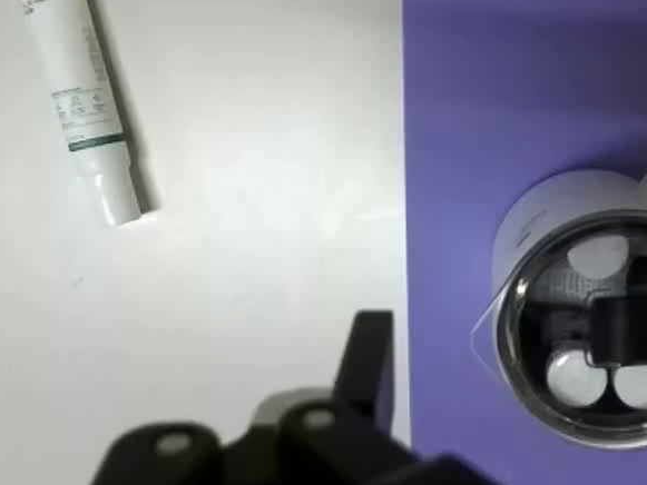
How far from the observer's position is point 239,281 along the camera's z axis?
39.2 cm

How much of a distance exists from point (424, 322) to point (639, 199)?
0.133 meters

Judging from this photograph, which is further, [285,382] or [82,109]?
[285,382]

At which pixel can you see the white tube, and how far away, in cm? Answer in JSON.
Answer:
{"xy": [57, 49], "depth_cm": 36.4}

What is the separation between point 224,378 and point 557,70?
0.698 feet

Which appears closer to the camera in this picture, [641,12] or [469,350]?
[641,12]

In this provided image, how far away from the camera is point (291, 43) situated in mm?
361

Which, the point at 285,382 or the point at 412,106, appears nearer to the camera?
the point at 412,106

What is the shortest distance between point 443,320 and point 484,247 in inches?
1.58

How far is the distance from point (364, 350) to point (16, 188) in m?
0.302

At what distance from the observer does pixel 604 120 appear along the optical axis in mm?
342

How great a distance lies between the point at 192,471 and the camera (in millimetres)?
106

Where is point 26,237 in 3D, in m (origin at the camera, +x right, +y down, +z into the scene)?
(-0.134, -0.002, 0.406)

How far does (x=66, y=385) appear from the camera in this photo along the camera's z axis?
422 millimetres

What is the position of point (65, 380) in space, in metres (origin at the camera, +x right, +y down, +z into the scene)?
(-0.122, 0.067, 0.421)

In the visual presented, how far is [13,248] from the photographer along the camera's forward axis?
1.340ft

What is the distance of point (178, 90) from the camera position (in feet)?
1.231

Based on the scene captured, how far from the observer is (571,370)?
0.275m
